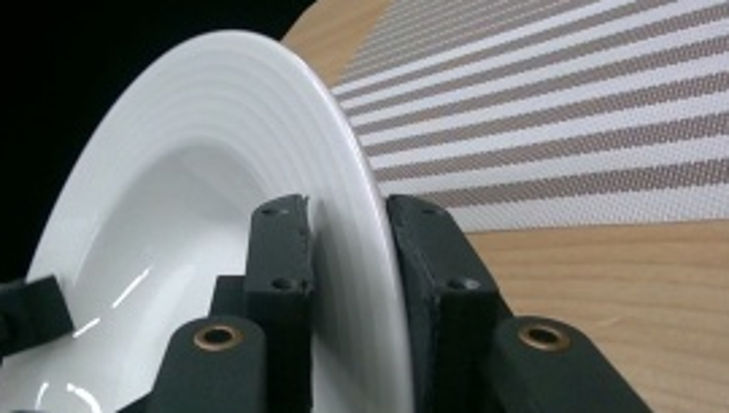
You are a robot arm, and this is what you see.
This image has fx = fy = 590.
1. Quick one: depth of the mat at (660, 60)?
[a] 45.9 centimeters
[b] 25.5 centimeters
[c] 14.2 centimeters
b
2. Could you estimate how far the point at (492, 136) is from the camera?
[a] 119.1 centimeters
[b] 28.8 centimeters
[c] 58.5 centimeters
b
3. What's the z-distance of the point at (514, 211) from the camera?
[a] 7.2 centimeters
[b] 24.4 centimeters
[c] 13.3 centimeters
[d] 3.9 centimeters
b
